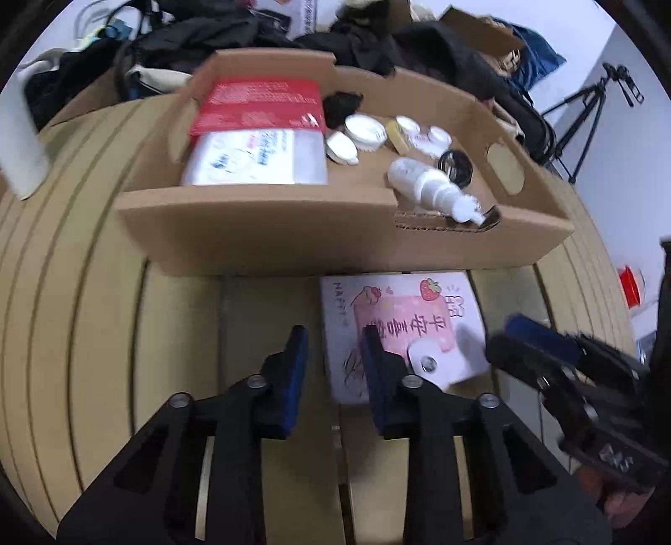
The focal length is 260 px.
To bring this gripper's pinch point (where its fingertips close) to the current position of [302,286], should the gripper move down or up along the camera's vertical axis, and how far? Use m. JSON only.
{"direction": "up", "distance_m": 0.024}

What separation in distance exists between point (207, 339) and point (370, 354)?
0.286 feet

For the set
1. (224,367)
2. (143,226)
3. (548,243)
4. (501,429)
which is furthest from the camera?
(548,243)

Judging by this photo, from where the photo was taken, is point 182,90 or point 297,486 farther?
point 182,90

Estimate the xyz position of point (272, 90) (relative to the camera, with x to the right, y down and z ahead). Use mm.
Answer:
(-53, -155, 183)

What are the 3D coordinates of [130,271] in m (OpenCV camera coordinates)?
(-0.130, 0.002, 0.129)

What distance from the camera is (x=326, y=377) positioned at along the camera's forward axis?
0.129 meters

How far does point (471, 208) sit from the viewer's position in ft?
0.398

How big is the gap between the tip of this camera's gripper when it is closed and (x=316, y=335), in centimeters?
1.2

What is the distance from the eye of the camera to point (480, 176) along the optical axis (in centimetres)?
25.3

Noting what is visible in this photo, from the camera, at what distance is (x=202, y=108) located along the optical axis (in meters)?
0.157

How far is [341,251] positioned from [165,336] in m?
0.109

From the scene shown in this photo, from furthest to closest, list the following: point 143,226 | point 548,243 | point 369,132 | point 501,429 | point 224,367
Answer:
point 369,132 → point 548,243 → point 224,367 → point 143,226 → point 501,429

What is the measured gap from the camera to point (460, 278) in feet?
0.522

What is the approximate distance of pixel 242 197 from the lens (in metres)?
0.088

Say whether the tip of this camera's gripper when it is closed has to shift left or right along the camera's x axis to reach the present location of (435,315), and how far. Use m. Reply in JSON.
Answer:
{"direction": "right", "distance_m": 0.060}

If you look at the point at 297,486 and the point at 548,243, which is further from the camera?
the point at 548,243

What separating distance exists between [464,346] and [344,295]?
0.079m

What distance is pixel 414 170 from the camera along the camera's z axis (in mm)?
160

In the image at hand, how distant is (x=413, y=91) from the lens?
23.0cm

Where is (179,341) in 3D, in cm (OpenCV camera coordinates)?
(-8.4, 4.0, 12.0)

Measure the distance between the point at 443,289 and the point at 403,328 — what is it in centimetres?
4.1

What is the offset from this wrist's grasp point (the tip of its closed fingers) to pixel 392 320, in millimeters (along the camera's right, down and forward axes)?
(32, -7, 4)

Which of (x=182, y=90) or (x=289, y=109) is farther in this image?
(x=289, y=109)

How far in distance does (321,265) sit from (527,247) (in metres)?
0.156

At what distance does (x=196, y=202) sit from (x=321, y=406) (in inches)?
4.43

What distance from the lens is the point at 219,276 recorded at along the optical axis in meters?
0.142
